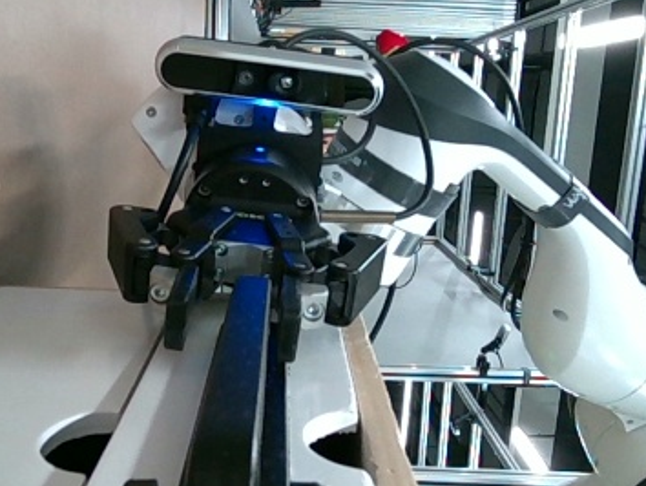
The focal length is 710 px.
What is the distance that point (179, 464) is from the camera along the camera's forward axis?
18.9cm

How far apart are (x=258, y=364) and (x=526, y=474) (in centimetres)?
151.3

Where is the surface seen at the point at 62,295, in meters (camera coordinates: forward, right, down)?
(0.354, -0.134, 0.027)

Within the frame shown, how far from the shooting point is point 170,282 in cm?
28.9

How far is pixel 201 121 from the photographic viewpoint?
33.8 cm

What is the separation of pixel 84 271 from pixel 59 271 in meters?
0.069

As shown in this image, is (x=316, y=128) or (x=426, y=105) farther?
(x=426, y=105)

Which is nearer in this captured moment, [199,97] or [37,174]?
[199,97]

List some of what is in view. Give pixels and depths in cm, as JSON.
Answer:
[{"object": "black handle", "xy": [238, 412], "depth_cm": 15.6}]

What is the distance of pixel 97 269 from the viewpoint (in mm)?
628

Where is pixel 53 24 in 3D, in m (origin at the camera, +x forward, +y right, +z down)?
(0.489, -0.192, -0.155)

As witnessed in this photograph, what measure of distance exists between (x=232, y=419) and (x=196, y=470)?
19mm

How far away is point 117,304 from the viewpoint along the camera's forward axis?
33.7cm

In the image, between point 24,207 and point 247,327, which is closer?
point 247,327

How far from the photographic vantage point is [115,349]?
11.07 inches

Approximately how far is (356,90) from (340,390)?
0.147 meters

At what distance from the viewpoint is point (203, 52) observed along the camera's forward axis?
0.310 metres

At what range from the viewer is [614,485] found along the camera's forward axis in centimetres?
59.3
